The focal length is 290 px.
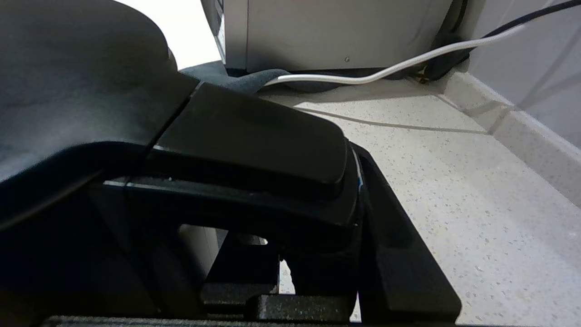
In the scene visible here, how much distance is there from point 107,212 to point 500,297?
293mm

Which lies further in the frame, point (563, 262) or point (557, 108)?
point (557, 108)

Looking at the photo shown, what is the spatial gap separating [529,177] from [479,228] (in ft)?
0.439

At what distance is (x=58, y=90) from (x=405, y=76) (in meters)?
0.531

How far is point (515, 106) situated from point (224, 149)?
466 millimetres

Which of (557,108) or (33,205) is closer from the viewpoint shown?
(33,205)

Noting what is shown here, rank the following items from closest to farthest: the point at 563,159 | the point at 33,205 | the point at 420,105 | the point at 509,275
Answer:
1. the point at 33,205
2. the point at 509,275
3. the point at 563,159
4. the point at 420,105

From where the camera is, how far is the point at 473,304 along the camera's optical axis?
0.768 ft

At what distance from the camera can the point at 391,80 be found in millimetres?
505

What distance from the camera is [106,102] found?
2.71 inches

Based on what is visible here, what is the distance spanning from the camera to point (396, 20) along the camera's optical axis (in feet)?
1.404

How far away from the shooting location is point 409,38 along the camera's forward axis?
460 millimetres

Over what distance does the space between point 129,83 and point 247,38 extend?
0.333 m

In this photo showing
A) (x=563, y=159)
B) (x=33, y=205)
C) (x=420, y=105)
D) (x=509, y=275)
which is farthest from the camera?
(x=420, y=105)

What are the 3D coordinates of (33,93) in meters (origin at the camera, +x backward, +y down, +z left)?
(-0.064, -0.016, 0.057)

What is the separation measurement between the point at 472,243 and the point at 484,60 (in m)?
0.301

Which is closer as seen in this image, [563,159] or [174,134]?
[174,134]

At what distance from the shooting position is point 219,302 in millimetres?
72

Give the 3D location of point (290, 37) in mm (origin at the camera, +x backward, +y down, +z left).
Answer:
(-395, -171, 2)

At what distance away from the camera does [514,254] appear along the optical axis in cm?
27.3

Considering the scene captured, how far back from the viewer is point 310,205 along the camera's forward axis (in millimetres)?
69

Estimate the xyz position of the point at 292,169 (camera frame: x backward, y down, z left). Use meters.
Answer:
(-0.068, 0.001, 0.000)

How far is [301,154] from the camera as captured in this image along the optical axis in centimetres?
7.2
